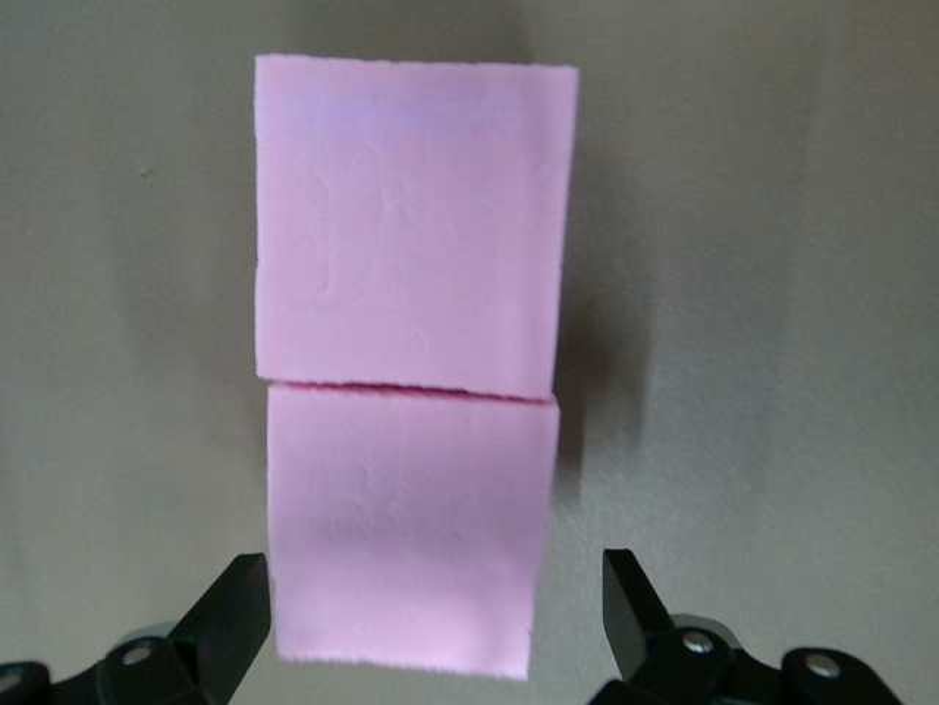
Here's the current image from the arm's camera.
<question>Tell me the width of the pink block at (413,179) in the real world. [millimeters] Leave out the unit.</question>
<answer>59</answer>
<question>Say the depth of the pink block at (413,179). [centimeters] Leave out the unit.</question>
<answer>10.8</answer>
